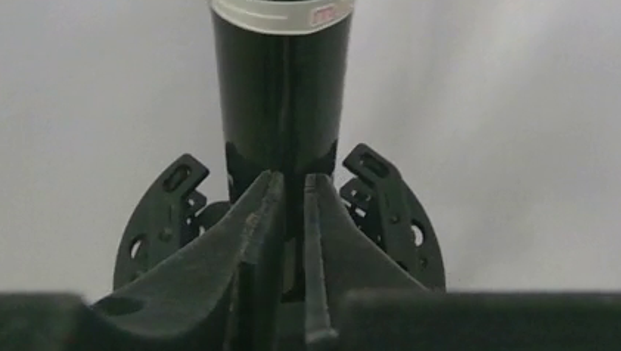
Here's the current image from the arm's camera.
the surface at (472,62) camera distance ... 31.2 cm
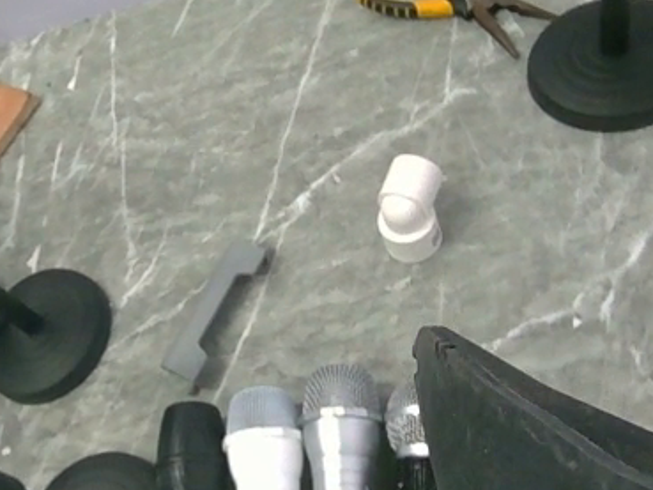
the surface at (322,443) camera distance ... 43.8 cm
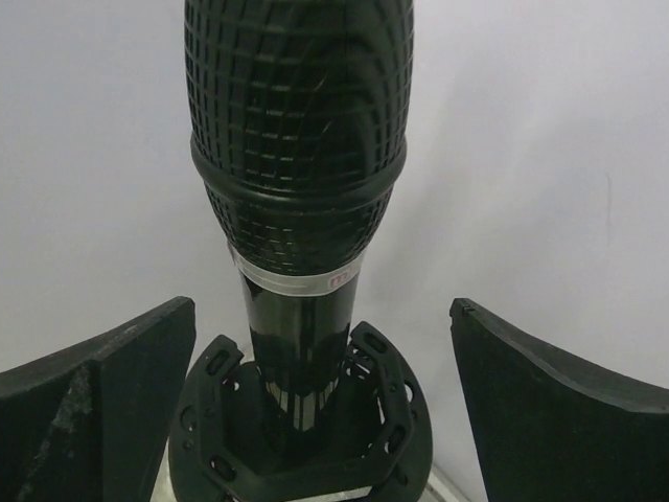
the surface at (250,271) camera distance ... 11.0 cm
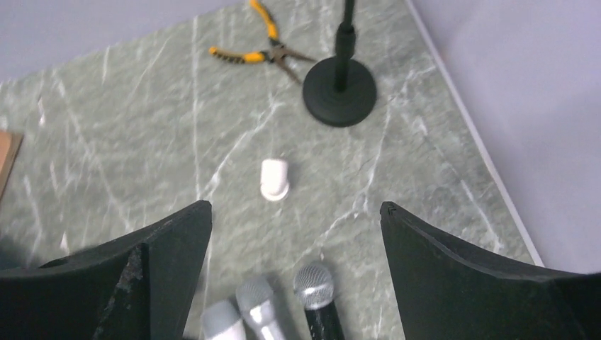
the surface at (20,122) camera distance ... 47.5 cm
